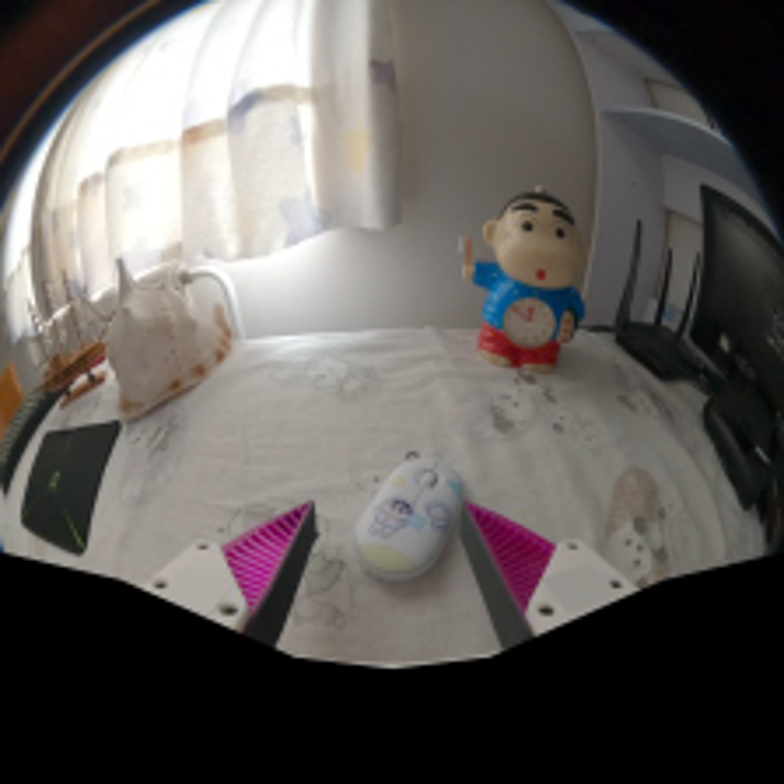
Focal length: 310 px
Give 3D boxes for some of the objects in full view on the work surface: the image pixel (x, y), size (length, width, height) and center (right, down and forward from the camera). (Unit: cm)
- white computer mouse: [411, 519]; [9.9, 6.0, 2.4]; [1.4, 8.9, 20.2] cm

